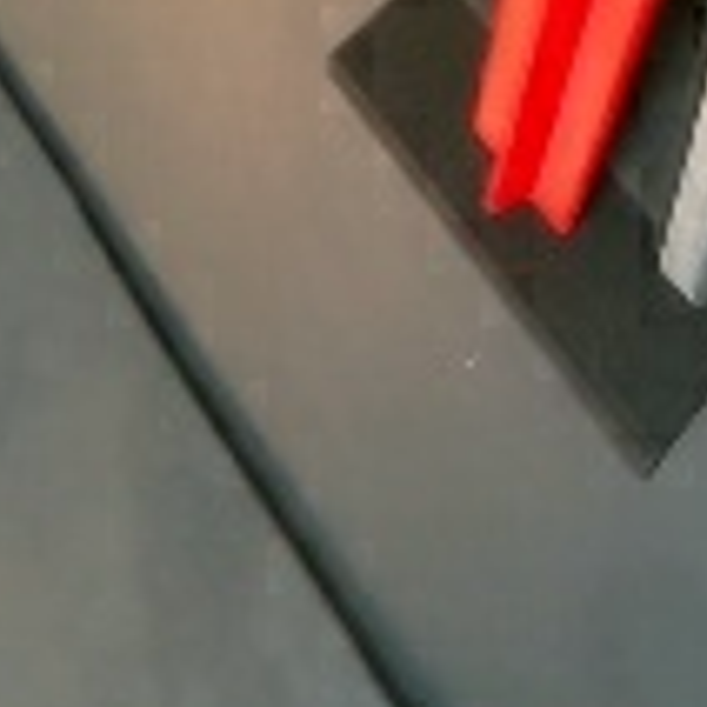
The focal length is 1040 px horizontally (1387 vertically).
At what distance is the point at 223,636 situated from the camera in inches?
13.98

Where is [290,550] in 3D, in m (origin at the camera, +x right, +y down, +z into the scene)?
(-0.021, 0.048, 0.361)

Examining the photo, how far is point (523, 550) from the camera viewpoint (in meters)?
0.320

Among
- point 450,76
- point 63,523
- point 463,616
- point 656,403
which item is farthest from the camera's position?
point 63,523

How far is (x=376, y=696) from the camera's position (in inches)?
13.66

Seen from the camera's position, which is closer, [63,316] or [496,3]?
[496,3]

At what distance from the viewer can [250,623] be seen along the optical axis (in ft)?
1.166

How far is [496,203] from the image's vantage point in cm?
26.6

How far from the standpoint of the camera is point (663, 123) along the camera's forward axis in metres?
0.265

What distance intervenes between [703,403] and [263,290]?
0.159 metres

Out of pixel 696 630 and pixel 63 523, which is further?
pixel 63 523

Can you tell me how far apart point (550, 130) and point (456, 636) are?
140mm

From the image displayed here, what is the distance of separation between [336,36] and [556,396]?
0.109m

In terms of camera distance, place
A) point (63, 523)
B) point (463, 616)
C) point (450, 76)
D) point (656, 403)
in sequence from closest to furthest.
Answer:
point (656, 403), point (450, 76), point (463, 616), point (63, 523)

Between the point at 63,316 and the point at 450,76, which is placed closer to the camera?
the point at 450,76

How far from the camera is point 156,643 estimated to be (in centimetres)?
35.6

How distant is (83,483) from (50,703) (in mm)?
54

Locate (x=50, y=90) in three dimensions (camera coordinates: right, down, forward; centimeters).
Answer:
(-11.8, -7.8, 40.7)

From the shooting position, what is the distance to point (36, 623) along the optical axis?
0.360 meters

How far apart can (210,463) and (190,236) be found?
0.200ft

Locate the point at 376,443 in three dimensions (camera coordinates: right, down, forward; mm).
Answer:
(8, 21, 345)

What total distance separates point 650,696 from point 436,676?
0.072 m

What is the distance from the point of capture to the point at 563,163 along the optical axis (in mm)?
251
